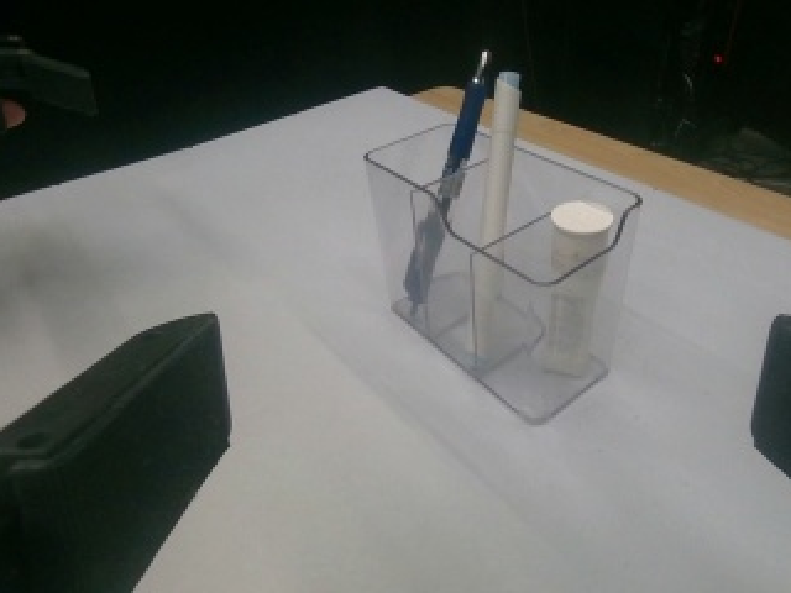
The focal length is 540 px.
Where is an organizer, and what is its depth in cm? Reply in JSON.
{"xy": [512, 302], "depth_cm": 22.4}
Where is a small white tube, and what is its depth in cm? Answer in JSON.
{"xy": [582, 218], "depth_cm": 23.5}
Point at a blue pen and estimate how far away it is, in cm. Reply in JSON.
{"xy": [431, 228], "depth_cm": 25.1}
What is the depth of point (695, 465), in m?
0.236
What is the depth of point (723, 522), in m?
0.215
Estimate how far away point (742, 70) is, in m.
1.780
